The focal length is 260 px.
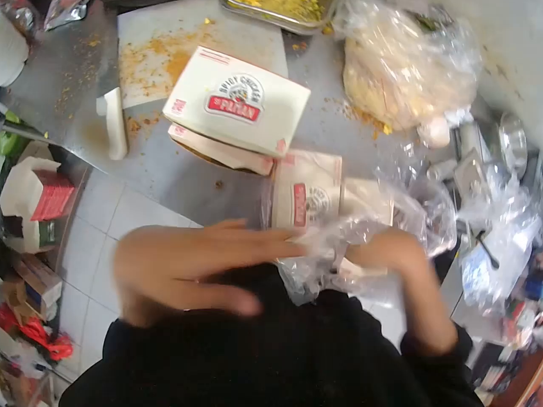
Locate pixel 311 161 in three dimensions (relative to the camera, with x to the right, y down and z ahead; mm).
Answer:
(62, -67, 410)

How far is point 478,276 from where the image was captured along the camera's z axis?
1.860ft

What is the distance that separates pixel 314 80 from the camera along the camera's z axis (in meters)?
0.471

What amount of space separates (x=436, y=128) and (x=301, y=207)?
36.3cm

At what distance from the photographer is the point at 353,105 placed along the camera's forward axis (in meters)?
0.485

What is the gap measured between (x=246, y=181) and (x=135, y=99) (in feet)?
0.852

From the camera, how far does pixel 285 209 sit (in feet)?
1.315

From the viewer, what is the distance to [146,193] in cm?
41.9

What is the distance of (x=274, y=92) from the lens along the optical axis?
0.324m

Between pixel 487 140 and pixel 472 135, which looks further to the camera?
pixel 487 140

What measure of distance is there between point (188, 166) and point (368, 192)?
0.314m

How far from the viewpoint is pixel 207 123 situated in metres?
0.313

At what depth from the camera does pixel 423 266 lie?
0.788ft

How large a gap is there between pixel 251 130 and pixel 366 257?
20.8cm

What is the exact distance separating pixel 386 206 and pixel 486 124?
0.535 metres

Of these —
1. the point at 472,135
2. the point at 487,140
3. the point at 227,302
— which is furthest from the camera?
the point at 487,140

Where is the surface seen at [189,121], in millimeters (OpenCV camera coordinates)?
(-105, -103, 307)

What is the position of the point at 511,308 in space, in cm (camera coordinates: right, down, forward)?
(96.8, 42.5, 65.8)

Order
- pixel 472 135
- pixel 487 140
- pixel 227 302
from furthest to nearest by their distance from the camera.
pixel 487 140 → pixel 472 135 → pixel 227 302

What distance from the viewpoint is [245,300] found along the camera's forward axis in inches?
6.75

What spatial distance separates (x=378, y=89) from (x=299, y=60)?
0.541ft
